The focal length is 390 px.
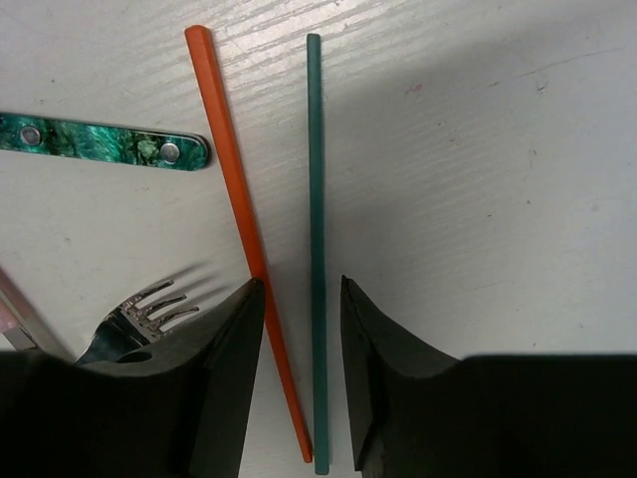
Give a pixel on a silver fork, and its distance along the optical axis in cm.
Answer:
[128, 319], 16.2 cm

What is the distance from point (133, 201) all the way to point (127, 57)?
5.0 cm

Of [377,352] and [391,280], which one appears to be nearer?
[377,352]

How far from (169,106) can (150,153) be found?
1.8 cm

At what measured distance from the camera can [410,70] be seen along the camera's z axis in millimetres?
125

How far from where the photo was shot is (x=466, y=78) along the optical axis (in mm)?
125

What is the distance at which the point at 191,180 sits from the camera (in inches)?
5.56

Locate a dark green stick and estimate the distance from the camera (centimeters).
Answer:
[314,248], 14.9 centimeters

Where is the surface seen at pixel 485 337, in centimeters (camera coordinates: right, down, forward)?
(6.9, 3.8, 16.1)

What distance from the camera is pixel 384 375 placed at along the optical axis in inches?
2.49

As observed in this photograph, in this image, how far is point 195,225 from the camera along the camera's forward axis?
14.8cm

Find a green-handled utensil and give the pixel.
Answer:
(99, 139)

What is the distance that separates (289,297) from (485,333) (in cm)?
8.2

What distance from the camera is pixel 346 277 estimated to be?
153mm

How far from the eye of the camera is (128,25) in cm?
12.3

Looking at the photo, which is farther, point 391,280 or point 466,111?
point 391,280

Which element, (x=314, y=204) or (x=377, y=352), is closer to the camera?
(x=377, y=352)

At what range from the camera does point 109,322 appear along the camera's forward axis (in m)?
0.163

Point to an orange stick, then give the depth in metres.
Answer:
[243, 230], 0.146 metres

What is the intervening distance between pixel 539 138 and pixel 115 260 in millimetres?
163

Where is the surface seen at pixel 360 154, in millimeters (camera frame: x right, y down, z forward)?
(15, -31, 135)
